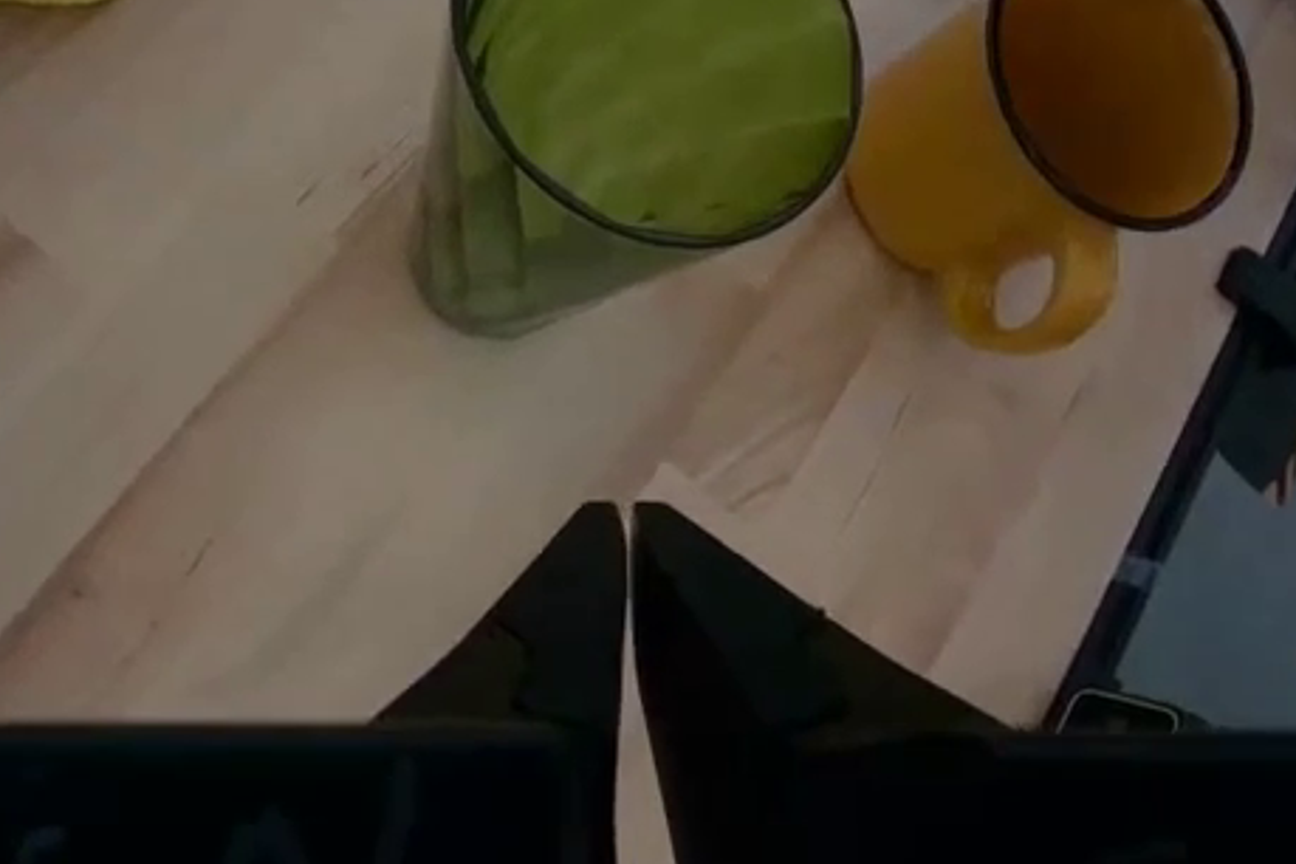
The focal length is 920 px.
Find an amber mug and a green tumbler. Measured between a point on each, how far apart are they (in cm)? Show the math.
Amber mug: pixel (989, 125), depth ~ 30.2 cm
Green tumbler: pixel (650, 77), depth ~ 24.3 cm
Gap across the image ~ 11.9 cm
Depth gap = 30.2 - 24.3 = 5.9 cm
Distance = sqrt(gap across the image**2 + depth gap**2) = sqrt(11.9**2 + 5.9**2) = 13.3 cm
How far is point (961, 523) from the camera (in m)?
0.379
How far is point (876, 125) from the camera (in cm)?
36.2
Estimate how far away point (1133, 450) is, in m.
0.413
